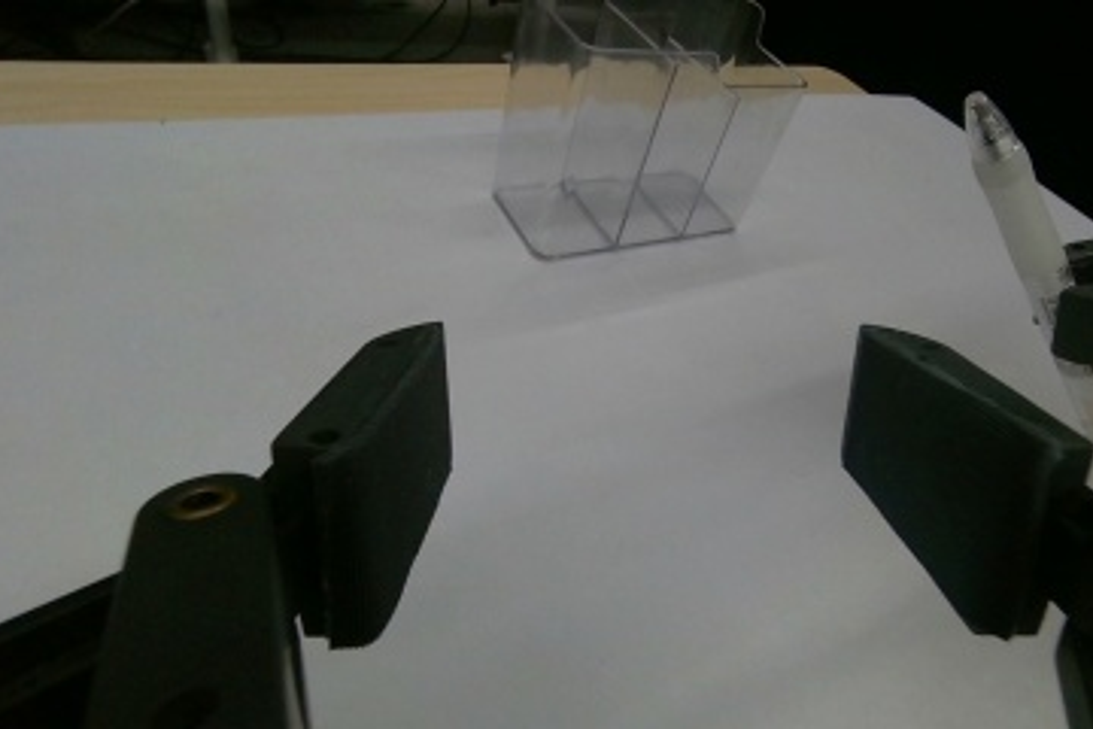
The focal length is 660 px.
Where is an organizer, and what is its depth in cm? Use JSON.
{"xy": [654, 98], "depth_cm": 26.8}
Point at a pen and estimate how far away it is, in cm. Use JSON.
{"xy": [997, 153], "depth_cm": 16.0}
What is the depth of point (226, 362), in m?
0.230
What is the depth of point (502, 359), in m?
0.265
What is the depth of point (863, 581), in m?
0.237
